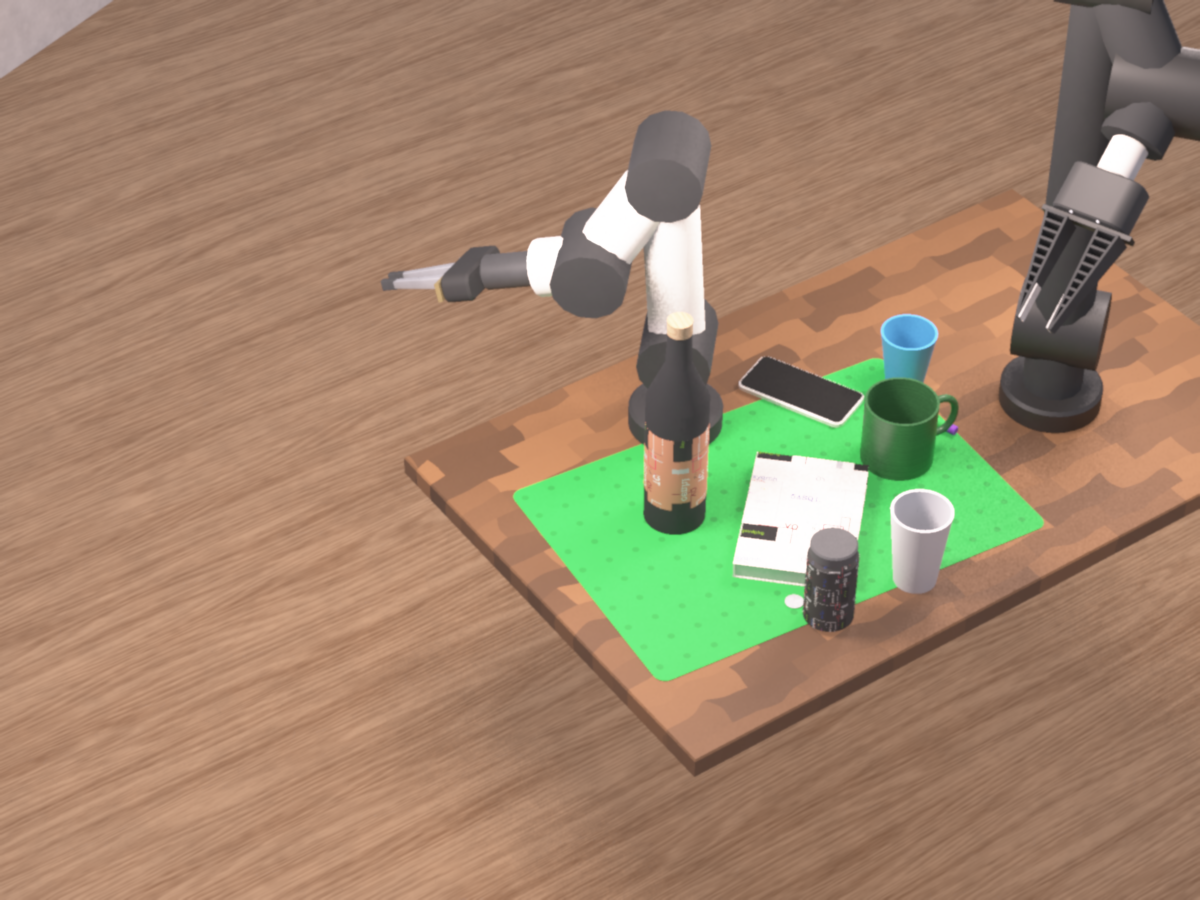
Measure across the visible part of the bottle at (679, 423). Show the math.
Actual size ~ 7.3 cm
Edge pixels: (645, 422), (708, 424)
Size in the image = sqrt((708 - 645)**2 + (424 - 422)**2) = 63 px
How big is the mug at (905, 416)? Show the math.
Actual size ~ 12.9 cm
Edge pixels: (879, 476), (921, 382)
Size in the image = sqrt((921 - 879)**2 + (476 - 382)**2) = 103 px
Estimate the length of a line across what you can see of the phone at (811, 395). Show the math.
Actual size ~ 14.9 cm
Edge pixels: (749, 370), (853, 412)
Size in the image = sqrt((853 - 749)**2 + (412 - 370)**2) = 112 px
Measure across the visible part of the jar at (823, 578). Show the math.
Actual size ~ 5.8 cm
Edge pixels: (805, 577), (856, 581)
Size in the image = sqrt((856 - 805)**2 + (581 - 577)**2) = 51 px
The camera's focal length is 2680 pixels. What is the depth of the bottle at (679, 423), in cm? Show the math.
Distance = focal length * actual size / size in the image = 2680 * 7.3 / 63 = 310.5 cm
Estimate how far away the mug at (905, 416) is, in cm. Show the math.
Distance = focal length * actual size / size in the image = 2680 * 12.9 / 103 = 335.7 cm
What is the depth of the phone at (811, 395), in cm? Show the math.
Distance = focal length * actual size / size in the image = 2680 * 14.9 / 112 = 356.5 cm
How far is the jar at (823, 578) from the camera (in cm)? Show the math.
Distance = focal length * actual size / size in the image = 2680 * 5.8 / 51 = 304.8 cm
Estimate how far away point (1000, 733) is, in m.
3.91
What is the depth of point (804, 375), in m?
3.43
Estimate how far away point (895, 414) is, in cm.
334.0
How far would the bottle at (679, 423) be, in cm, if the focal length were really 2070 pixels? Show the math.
Distance = focal length * actual size / size in the image = 2070 * 7.3 / 63 = 239.9 cm
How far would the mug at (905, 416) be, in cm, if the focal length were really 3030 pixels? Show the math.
Distance = focal length * actual size / size in the image = 3030 * 12.9 / 103 = 379.5 cm
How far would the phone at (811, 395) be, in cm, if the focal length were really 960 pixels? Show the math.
Distance = focal length * actual size / size in the image = 960 * 14.9 / 112 = 127.7 cm
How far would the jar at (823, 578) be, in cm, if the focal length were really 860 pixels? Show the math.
Distance = focal length * actual size / size in the image = 860 * 5.8 / 51 = 97.8 cm
